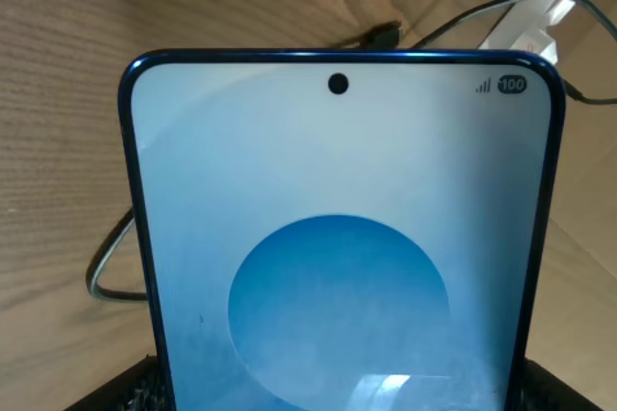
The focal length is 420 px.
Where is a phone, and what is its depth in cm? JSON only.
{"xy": [342, 170], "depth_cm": 7.2}
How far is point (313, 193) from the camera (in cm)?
7.3
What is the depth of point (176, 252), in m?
0.077
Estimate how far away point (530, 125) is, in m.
0.069
